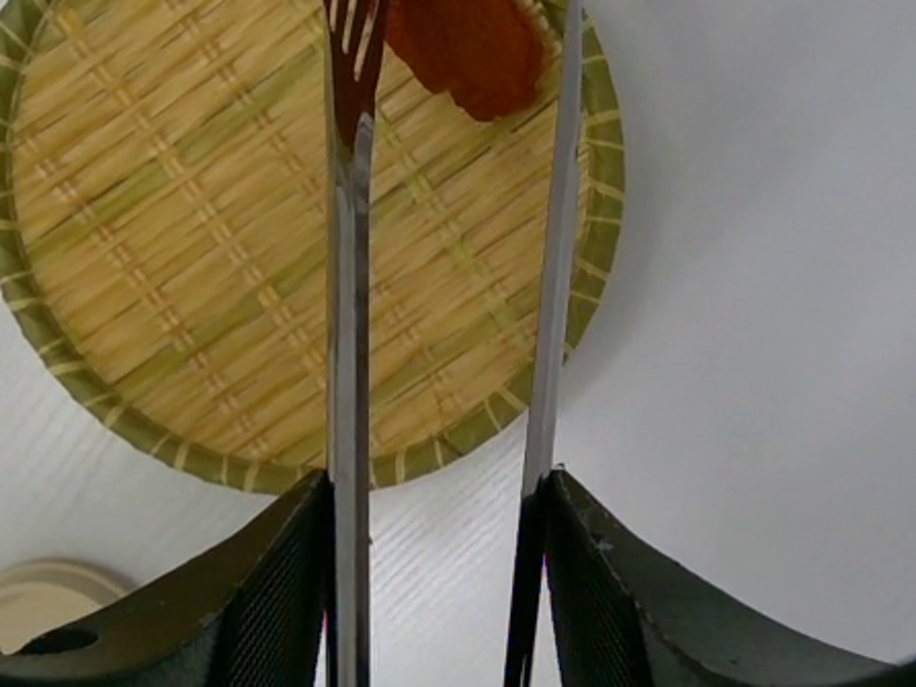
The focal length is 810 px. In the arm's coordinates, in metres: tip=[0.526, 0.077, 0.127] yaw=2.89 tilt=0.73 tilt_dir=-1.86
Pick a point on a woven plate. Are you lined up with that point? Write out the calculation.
Woven plate: at (152, 206)
Going straight down, the gripper lands at: (428, 408)
Gap right in the image: about -0.080 m
Gap up in the image: about 0.058 m
Image right, in the arm's axes = (cos(yaw), sin(yaw)) = (cos(2.89), sin(2.89)) = (-0.969, 0.249)
Image up, in the arm's axes = (-sin(yaw), cos(yaw)) = (-0.249, -0.969)
Move = gap right * image right + gap up * image up = -0.080 * (-0.969, 0.249) + 0.058 * (-0.249, -0.969) = (0.063, -0.076) m
New position = tip + move = (0.526, 0.077) + (0.063, -0.076) = (0.589, 0.001) m
Distance to move = sqrt(0.063^2 + (-0.076)^2) = 0.099 m
Lined up (within 0.02 m)? 0.099 >= 0.02, so no
